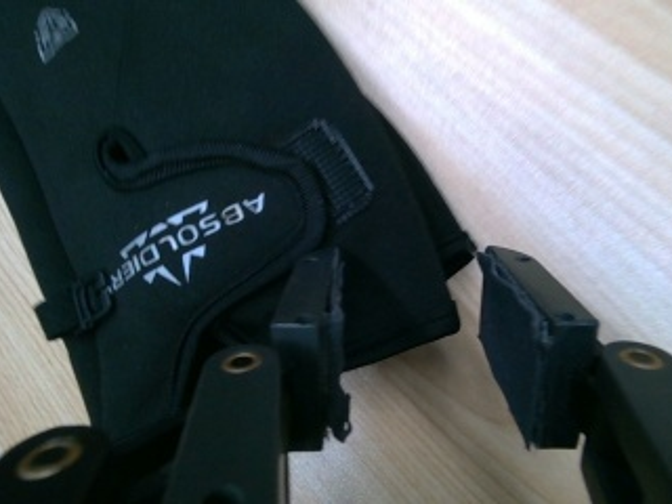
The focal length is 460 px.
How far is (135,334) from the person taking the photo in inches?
4.06

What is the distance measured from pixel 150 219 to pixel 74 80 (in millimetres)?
55

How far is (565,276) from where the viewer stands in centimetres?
11.7

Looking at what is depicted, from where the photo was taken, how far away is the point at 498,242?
0.123m

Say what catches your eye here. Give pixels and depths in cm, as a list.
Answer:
- cuff (169, 158): 11.1 cm

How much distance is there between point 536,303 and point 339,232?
4.4 centimetres

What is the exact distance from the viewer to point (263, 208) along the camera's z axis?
0.329 feet

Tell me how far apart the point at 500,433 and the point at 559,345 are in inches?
2.28

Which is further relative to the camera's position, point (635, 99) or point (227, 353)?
point (635, 99)

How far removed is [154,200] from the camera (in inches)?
4.31

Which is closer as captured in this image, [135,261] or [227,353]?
[227,353]

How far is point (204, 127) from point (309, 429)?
7.7 centimetres

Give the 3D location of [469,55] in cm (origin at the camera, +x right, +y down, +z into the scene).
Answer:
(4.1, -6.0, 13.5)

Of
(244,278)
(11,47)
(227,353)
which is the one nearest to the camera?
(227,353)

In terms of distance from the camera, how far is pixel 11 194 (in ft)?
0.449

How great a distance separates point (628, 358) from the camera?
0.064 m

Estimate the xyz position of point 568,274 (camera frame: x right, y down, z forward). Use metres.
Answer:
(0.062, 0.006, 0.117)

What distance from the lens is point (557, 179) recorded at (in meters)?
0.123
